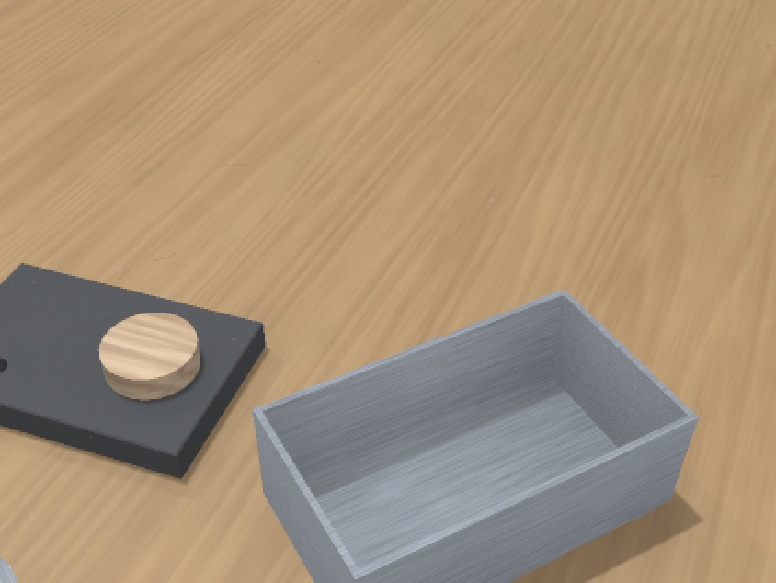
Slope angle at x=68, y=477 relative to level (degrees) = 0
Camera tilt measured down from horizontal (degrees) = 41
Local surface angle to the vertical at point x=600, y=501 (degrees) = 0
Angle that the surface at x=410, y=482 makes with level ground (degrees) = 0
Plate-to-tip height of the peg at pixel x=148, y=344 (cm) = 0.9
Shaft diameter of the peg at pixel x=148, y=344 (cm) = 3.0
